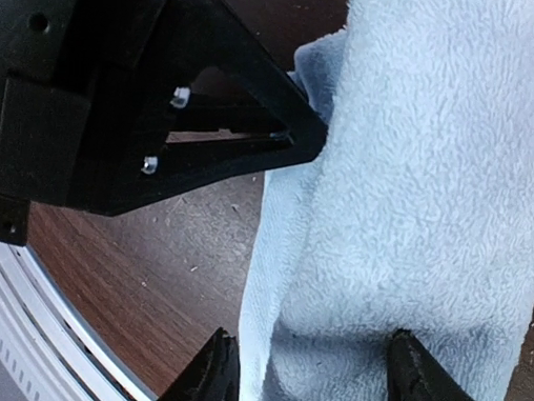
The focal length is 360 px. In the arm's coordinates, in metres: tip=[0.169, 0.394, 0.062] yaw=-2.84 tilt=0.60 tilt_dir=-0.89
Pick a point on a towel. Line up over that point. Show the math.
Towel: pixel (411, 227)
Spot straight below the gripper: (312, 347)
Offset right in the image ≈ 0.028 m
Offset up in the image ≈ 0.034 m
Image right, in the arm's axes = (cos(yaw), sin(yaw)) = (cos(-2.84), sin(-2.84)) = (-0.955, -0.297)
Image up, in the arm's axes = (-sin(yaw), cos(yaw)) = (0.297, -0.955)
Move = offset right · image right + offset up · image up = 0.028 · (-0.955, -0.297) + 0.034 · (0.297, -0.955) = (-0.017, -0.041) m
New position = tip + move = (0.169, 0.394) + (-0.017, -0.041) = (0.152, 0.353) m
Distance to move = √((-0.017)² + (-0.041)²) = 0.044 m
Lined up already (within 0.02 m)? 0.044 ≥ 0.02, so no
